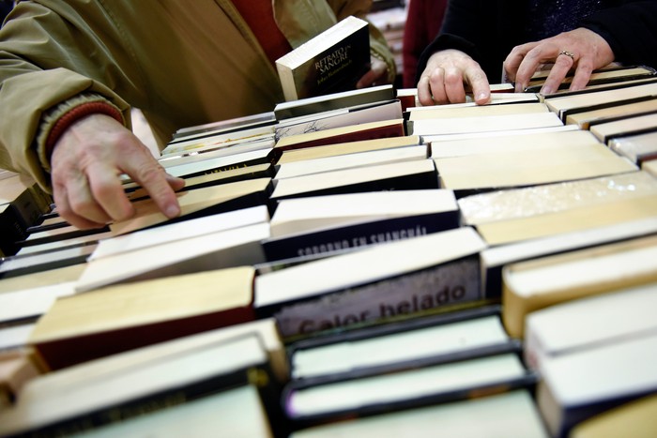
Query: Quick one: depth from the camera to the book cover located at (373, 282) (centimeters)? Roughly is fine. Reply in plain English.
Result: Relative to the camera, the book cover located at (373, 282) sits at a depth of 26 cm.
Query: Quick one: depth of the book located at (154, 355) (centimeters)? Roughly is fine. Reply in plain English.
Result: Relative to the camera, the book located at (154, 355) sits at a depth of 24 cm.
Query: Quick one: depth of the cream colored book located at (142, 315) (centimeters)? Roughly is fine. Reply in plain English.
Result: Relative to the camera, the cream colored book located at (142, 315) sits at a depth of 26 cm.
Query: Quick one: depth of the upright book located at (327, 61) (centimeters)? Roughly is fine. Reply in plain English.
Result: Relative to the camera, the upright book located at (327, 61) sits at a depth of 56 cm.
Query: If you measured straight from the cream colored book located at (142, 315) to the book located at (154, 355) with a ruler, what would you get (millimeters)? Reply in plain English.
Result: The Euclidean distance from the cream colored book located at (142, 315) to the book located at (154, 355) measures 32 mm.
